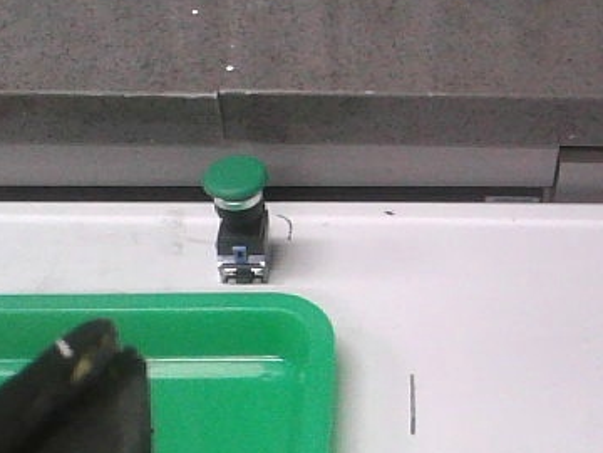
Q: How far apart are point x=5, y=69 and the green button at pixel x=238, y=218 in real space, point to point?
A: 19.1 cm
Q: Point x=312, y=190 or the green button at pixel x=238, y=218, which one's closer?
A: the green button at pixel x=238, y=218
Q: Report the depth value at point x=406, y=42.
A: 56.5 cm
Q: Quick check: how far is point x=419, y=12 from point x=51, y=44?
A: 26.1 cm
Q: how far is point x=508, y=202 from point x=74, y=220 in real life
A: 30.2 cm
